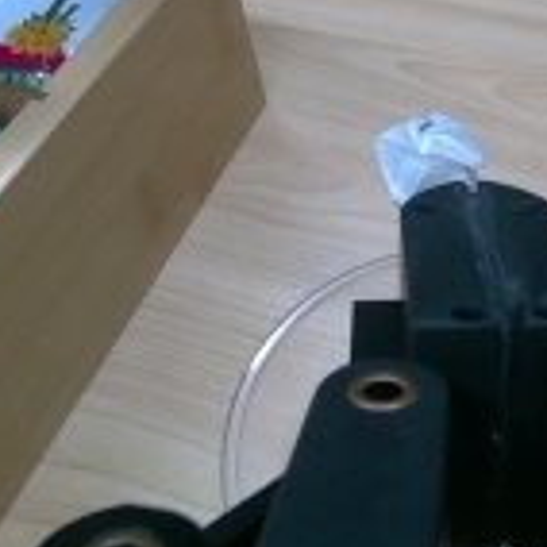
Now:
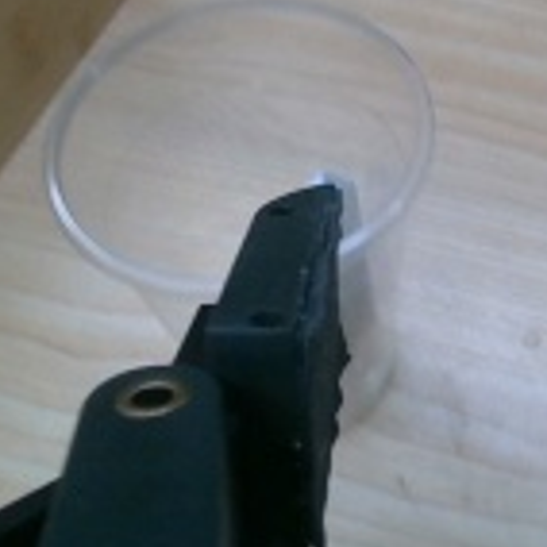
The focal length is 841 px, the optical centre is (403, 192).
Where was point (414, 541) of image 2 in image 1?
out of view
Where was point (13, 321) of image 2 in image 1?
hidden
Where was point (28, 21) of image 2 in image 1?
[154, 178]
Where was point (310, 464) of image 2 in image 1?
on the gripper
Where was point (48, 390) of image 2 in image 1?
out of view
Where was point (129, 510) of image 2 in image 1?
on the gripper
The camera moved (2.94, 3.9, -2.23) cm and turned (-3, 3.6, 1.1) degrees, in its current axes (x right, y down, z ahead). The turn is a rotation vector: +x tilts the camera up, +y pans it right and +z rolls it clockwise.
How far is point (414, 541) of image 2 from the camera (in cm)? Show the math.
Same point in image 1: out of view, so can't triangulate
Estimated depth ≈ 19.8 cm
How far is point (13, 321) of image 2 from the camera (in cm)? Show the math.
Same point in image 1: hidden, so can't triangulate
Estimated depth ≈ 23.6 cm
